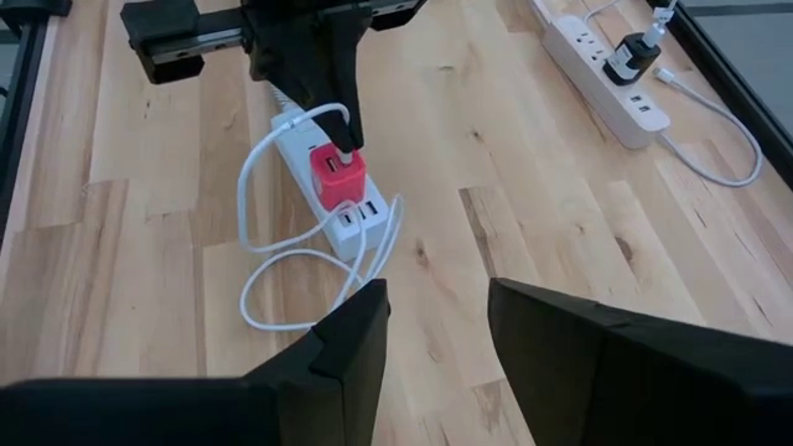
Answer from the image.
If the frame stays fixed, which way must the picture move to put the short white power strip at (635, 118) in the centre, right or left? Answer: left
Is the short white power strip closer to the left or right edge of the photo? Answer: right
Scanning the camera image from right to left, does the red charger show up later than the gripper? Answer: yes
